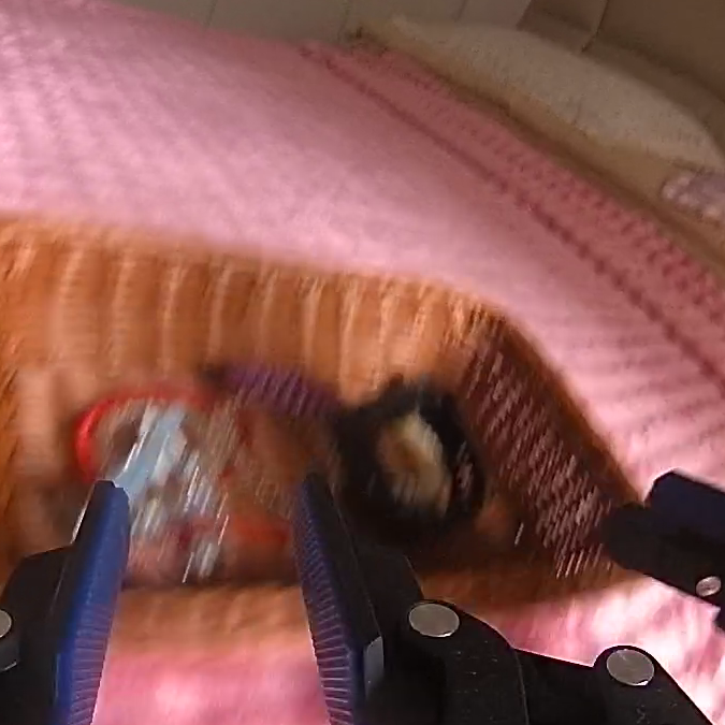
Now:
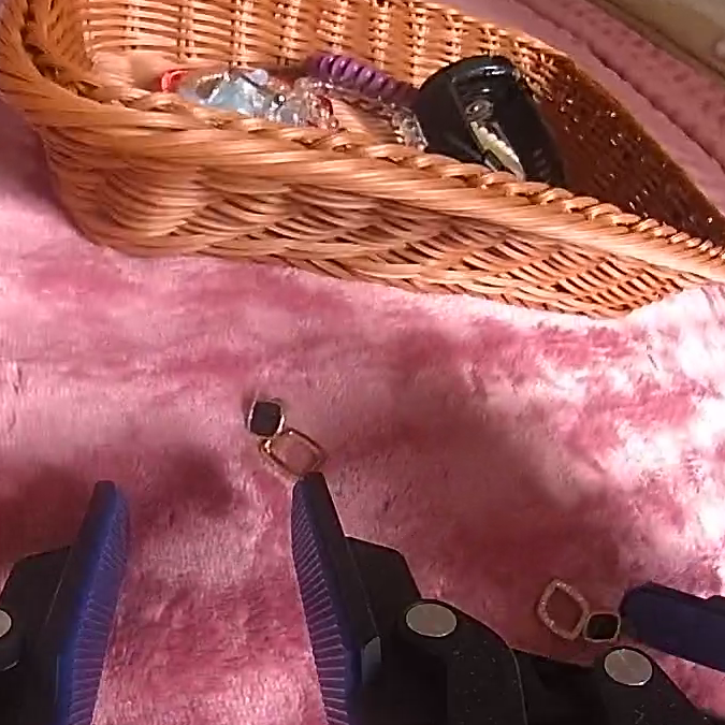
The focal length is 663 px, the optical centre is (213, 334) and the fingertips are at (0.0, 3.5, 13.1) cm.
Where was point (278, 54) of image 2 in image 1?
[202, 351]
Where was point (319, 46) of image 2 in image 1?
[243, 346]
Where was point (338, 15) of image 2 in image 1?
[264, 309]
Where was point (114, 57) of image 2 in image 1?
[35, 377]
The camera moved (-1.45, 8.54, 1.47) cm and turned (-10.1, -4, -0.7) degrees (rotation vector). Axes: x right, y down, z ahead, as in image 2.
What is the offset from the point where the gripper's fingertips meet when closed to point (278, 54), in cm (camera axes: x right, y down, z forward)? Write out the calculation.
Same point in image 1: (202, 351)
Lens distortion: too large to triangulate
Estimated depth ≈ 29.1 cm
Right of the camera ≈ 3.1 cm
Down from the camera ≈ -13.2 cm
Offset = (right, down, depth) - fingertips = (3.1, -13.2, 29.1) - (0.0, 3.5, 13.1) = (3.1, -16.7, 16.0) cm
Is that point where the fingertips would close? no
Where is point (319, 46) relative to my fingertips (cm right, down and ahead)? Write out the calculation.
Same point in image 1: (243, 346)
Lens distortion: too large to triangulate
Estimated depth ≈ 29.3 cm
Right of the camera ≈ 5.1 cm
Down from the camera ≈ -13.8 cm
Offset = (right, down, depth) - fingertips = (5.1, -13.8, 29.3) - (0.0, 3.5, 13.1) = (5.1, -17.3, 16.2) cm
Is that point where the fingertips would close? no
